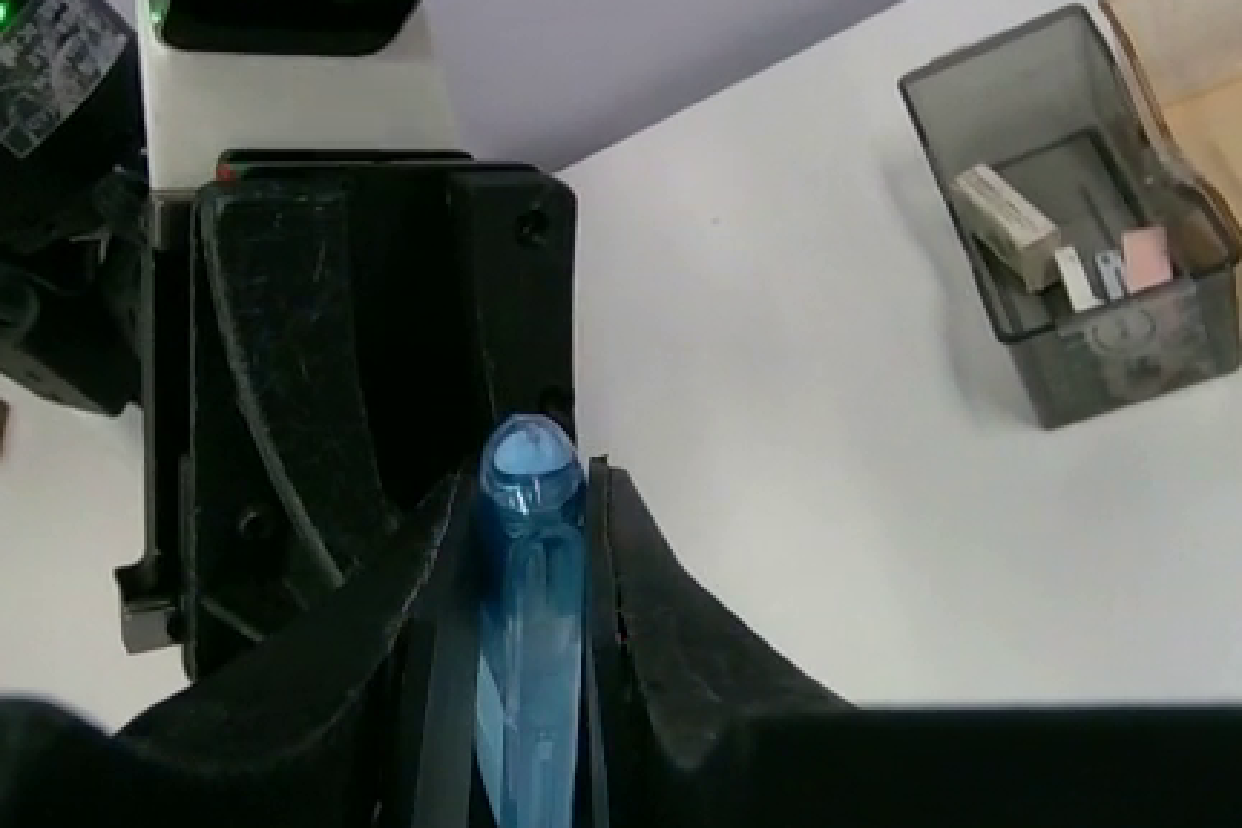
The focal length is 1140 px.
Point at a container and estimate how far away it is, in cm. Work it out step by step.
Location: (1033, 104)
Edge pixels: (971, 260), (1174, 178)
Apparent span = sqrt((1174 - 971)^2 + (260 - 178)^2) = 219 px
Real span: about 8.9 cm
Depth = focal length * real span / apparent span = 1140 * 8.9 / 219 = 46.3 cm
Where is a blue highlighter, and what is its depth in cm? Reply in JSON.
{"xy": [533, 487], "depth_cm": 12.9}
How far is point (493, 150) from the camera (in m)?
0.711
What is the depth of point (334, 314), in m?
0.185
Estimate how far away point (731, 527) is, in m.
0.473
